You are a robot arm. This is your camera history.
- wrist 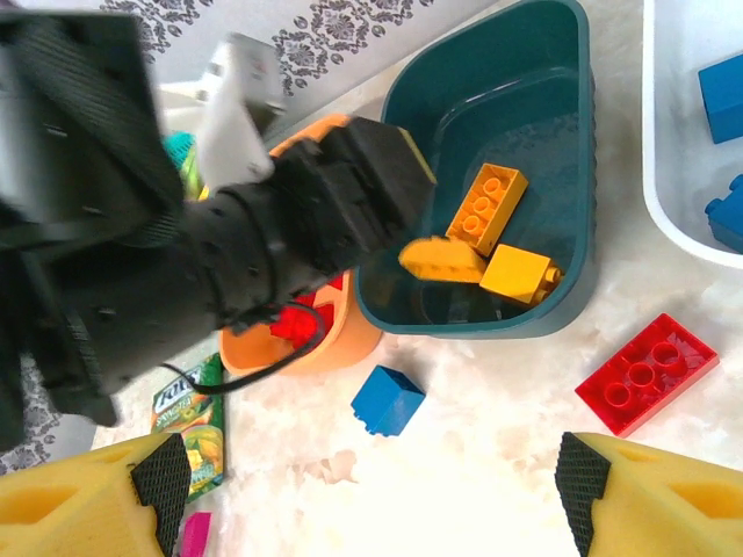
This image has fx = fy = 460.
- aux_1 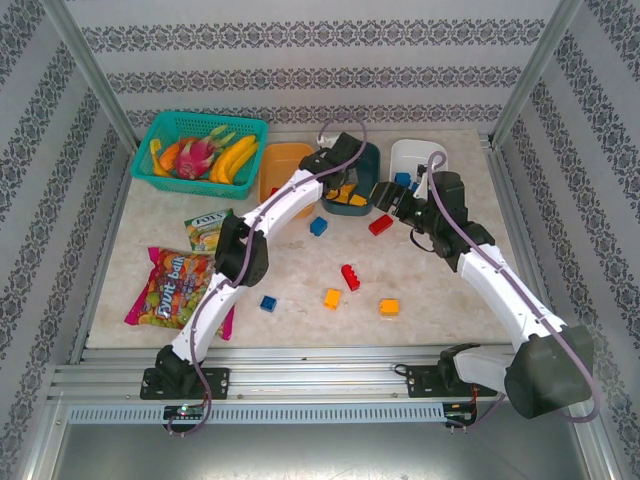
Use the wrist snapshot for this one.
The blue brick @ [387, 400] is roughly 0.043 m across.
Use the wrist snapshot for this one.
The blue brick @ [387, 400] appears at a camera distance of 0.328 m.
